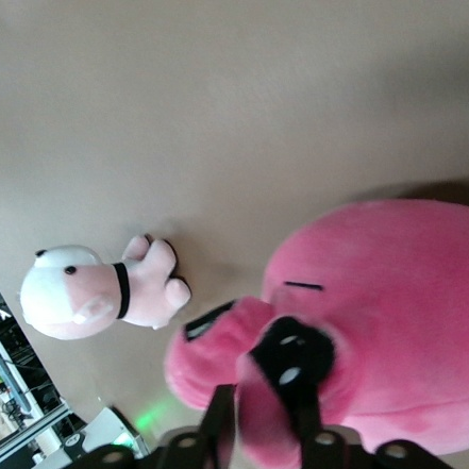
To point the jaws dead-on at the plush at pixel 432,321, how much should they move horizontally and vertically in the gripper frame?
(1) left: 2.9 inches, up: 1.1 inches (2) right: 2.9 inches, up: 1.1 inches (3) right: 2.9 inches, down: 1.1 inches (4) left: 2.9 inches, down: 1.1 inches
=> (2) right: 2.9 inches, up: 1.1 inches
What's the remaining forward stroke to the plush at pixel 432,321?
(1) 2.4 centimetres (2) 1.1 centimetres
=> (1) 2.4 centimetres
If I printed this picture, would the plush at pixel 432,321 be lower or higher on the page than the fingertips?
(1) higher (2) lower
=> (1) higher
